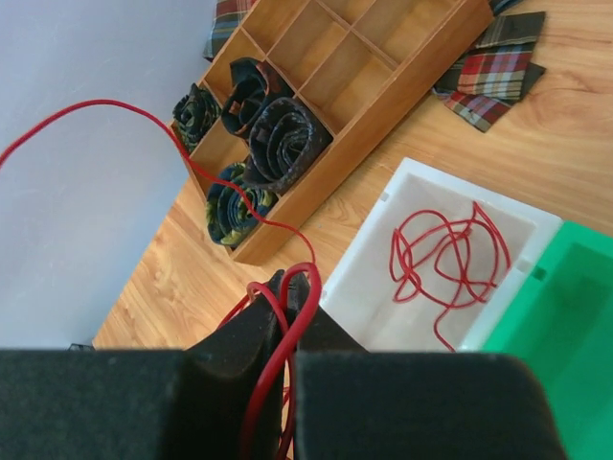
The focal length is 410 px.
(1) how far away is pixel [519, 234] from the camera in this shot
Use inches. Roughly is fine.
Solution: 10 inches
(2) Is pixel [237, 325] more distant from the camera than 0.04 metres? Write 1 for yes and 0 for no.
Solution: 1
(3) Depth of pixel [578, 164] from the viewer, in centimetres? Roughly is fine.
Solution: 31 centimetres
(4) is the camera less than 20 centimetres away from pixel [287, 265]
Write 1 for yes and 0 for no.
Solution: 0
